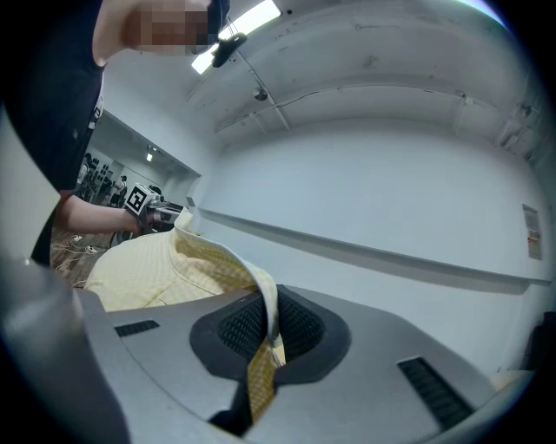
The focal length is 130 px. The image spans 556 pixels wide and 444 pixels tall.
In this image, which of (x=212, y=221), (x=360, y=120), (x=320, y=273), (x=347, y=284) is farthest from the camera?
(x=212, y=221)

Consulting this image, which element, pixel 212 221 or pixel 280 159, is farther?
pixel 212 221

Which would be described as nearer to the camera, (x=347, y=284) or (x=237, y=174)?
(x=347, y=284)

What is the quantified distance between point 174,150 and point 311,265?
3.05 m

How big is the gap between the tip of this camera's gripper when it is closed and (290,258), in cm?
129.0

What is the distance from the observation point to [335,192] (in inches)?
46.73

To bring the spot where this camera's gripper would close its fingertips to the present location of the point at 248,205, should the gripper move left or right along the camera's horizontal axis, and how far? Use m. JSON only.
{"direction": "left", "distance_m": 0.375}

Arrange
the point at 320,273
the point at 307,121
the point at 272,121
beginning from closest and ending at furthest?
the point at 320,273, the point at 307,121, the point at 272,121

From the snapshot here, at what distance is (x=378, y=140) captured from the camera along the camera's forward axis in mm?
1106

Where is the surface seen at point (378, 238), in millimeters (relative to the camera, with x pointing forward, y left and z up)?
(883, -793, -143)

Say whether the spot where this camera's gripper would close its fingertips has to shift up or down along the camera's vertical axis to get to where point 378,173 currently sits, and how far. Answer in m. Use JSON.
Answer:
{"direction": "up", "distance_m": 0.497}

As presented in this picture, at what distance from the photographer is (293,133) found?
1.81 metres

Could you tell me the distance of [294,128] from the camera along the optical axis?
183.9 centimetres

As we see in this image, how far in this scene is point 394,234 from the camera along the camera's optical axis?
824 mm

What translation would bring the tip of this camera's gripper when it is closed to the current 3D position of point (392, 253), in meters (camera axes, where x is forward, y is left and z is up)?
(0.698, -0.886, -0.199)

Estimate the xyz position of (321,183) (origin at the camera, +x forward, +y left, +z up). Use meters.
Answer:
(1.294, -0.458, 0.388)

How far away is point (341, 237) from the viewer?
103.4 cm

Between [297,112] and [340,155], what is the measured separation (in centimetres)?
105.2

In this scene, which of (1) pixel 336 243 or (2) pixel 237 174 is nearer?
(1) pixel 336 243

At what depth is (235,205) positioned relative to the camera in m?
1.87

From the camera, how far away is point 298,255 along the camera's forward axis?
51.51 inches

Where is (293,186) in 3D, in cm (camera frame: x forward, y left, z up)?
(146.7, -17.9, 39.9)

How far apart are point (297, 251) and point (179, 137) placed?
9.820 ft

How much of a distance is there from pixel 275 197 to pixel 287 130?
1.28 meters

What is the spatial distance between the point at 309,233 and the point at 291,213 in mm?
297

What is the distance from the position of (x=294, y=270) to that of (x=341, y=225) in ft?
2.08

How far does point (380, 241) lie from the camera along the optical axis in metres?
0.87
